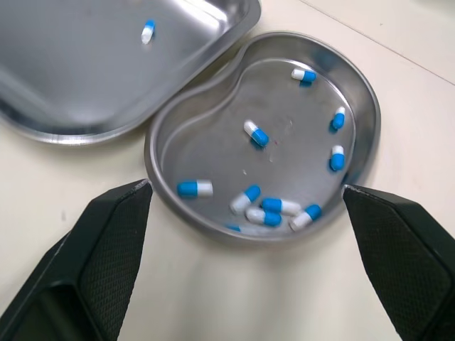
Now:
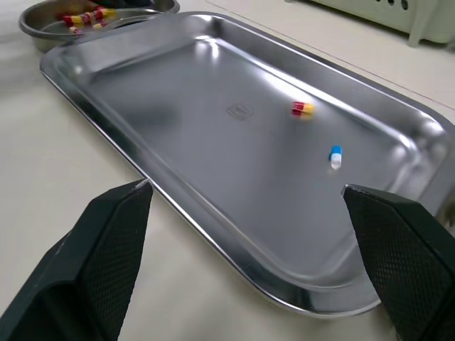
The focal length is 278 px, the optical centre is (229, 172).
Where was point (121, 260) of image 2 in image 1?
on the gripper
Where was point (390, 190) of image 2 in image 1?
[195, 58]
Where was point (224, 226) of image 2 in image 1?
out of view
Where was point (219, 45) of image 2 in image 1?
out of view
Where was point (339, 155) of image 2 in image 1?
[150, 28]
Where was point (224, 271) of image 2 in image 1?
[14, 132]
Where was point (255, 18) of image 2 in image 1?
out of view
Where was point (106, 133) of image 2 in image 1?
out of view
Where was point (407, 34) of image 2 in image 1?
out of view
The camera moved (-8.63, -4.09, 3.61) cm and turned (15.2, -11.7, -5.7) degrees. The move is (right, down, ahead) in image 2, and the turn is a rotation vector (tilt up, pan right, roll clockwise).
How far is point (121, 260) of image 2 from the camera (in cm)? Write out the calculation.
In image 1: it moves with the camera, so can't triangulate
Depth by eye ≈ 7.2 cm
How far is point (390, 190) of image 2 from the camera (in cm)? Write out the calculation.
In image 1: (195, 58)
Lens distortion: small
With the camera's turn undone = (195, 58) rotated by (-15.2, 11.7, 5.7) degrees = (260, 138)
Disparity in x = 260 - 390 = -130 px
Pixels from centre = 260 - 229 = 31 px
Depth = (focal length * move right - pixels from centre * move ahead) / disparity = (278 * (-8.63) - 31 * 3.61) / (-130) = (-2399.14 - 111.91) / (-130) = -2511.05 / (-130) = 19.3 cm
